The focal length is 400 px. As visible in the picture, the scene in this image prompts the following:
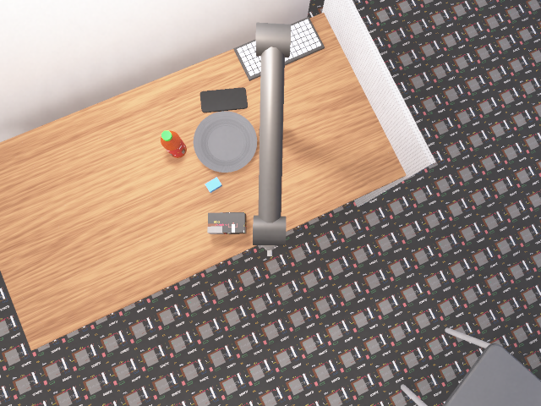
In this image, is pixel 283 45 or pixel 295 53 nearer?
pixel 283 45

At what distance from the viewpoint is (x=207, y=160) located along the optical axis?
138.9cm

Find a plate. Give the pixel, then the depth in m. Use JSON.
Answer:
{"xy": [225, 141], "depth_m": 1.410}

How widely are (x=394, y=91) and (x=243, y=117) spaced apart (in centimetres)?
50.6

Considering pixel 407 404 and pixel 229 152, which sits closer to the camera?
pixel 229 152

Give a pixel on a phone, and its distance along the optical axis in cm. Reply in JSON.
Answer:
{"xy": [223, 100], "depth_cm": 142.6}

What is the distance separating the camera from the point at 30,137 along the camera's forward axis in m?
1.41

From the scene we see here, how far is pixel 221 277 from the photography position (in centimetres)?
214.6

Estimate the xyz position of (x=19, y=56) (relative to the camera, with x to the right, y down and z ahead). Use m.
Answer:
(-0.749, -0.440, 1.259)

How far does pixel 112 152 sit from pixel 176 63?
48.5cm

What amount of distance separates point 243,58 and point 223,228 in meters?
0.61

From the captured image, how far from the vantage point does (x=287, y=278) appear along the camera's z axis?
2147 mm

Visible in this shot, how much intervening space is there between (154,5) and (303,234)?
51.52 inches

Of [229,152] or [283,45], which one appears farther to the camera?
[229,152]

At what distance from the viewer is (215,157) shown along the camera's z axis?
1402 mm

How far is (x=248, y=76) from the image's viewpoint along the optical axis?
1434 millimetres

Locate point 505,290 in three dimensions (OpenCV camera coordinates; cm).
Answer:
(128.9, 47.9, 214.4)

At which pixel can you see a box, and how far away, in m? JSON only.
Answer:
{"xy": [226, 222], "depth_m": 1.302}

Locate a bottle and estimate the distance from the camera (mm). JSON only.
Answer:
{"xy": [173, 144], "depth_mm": 1283}

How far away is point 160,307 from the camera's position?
2.12m

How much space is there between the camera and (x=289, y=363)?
208.7 cm
